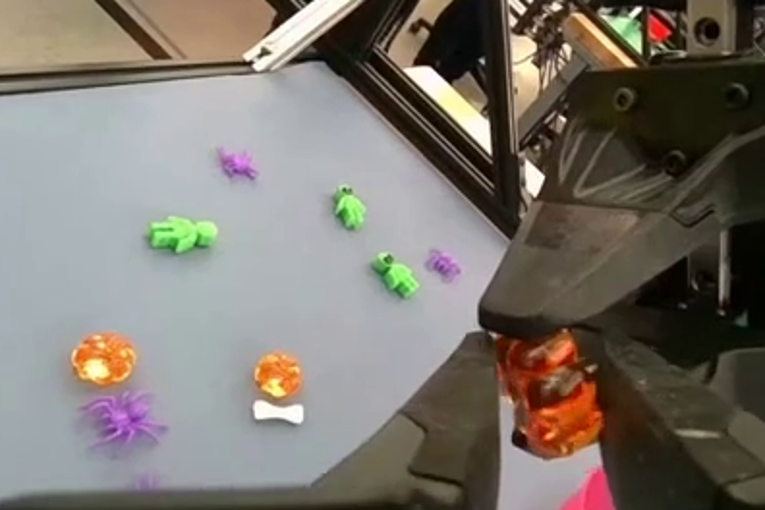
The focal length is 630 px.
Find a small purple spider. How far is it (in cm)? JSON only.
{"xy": [118, 412], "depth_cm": 26.1}
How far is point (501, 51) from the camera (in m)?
0.550
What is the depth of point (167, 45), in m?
1.771
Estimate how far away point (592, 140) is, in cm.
13.9
